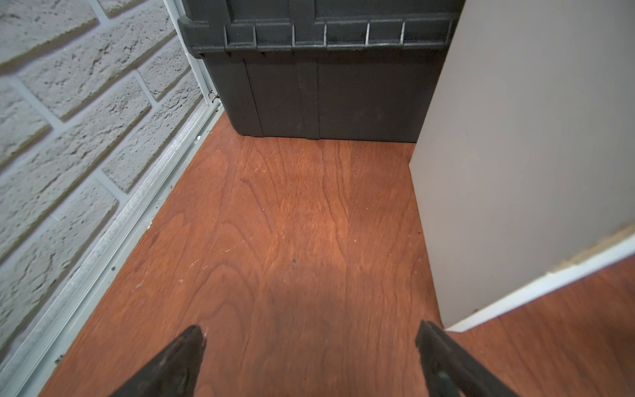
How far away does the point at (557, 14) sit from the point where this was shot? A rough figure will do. 0.08 m from the camera.
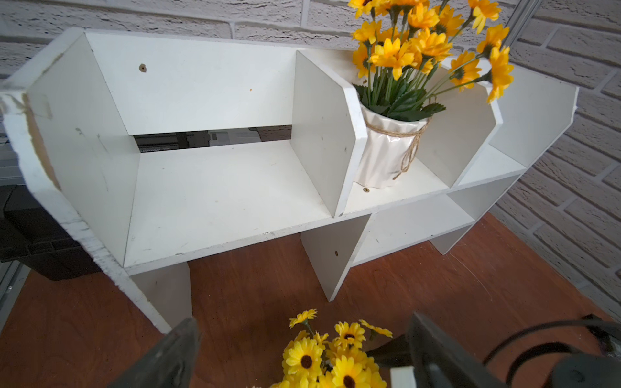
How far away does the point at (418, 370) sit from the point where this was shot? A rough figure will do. 0.09 m from the camera.
